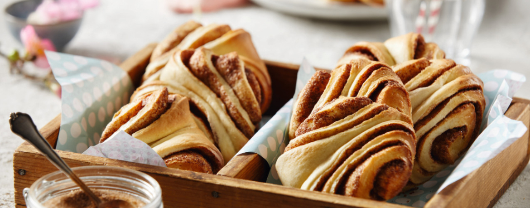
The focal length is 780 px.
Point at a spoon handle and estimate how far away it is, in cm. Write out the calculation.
Location: (45, 148)
Edges: (11, 113), (100, 203)
Apparent size = √((100 − 11)² + (203 − 113)²) = 127 px
Actual size ≈ 8.5 cm
Depth = focal length × actual size / apparent size = 780 × 8.5 / 127 = 52.2 cm
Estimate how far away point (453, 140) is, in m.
0.61
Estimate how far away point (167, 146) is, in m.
0.61
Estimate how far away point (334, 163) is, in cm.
55.7
